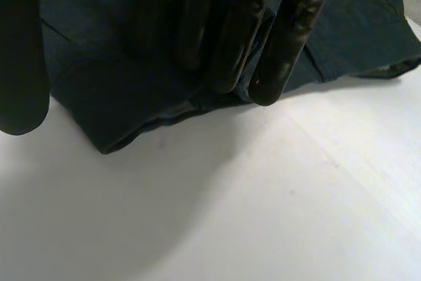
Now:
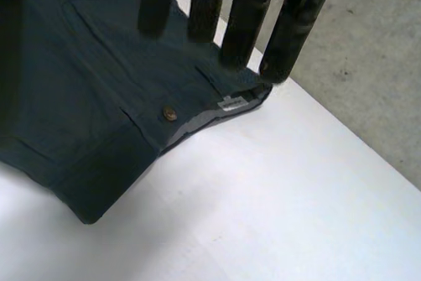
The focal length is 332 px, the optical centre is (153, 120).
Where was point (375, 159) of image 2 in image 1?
out of view
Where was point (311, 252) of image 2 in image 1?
[407, 132]
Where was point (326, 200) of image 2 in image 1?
[415, 88]
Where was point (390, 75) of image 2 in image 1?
out of view
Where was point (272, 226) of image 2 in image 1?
[357, 101]
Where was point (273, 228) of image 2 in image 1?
[360, 104]
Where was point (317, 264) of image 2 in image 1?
[416, 145]
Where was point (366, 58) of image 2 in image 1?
out of view
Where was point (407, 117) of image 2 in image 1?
out of view
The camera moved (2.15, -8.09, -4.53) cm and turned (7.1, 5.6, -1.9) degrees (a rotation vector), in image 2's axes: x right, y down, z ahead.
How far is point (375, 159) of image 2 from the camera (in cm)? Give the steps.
Same point in image 1: out of view, so can't triangulate
Estimated depth ≈ 61.6 cm
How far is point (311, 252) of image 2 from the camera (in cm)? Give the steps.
Same point in image 1: (407, 132)
Lens distortion: too large to triangulate
Estimated depth ≈ 32.6 cm
